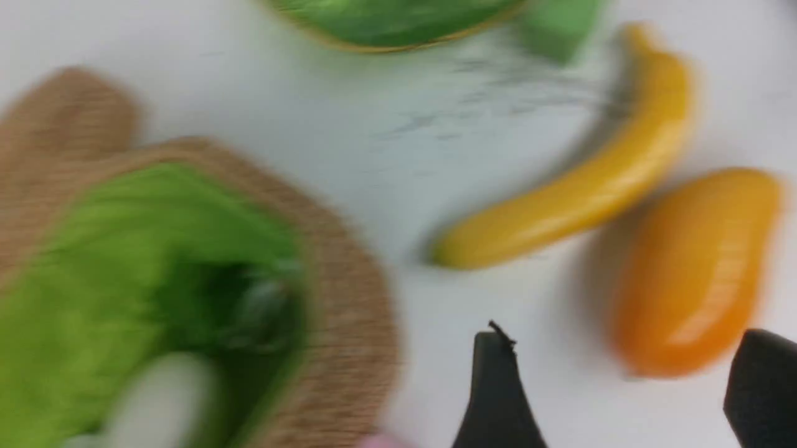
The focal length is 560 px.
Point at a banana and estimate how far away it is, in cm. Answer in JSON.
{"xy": [579, 180], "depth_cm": 30.5}
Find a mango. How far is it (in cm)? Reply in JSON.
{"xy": [690, 274], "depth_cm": 26.0}
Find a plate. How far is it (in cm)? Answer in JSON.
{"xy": [385, 24], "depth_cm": 35.7}
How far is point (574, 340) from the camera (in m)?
0.318
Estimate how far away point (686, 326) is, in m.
0.255
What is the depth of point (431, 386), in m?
0.323
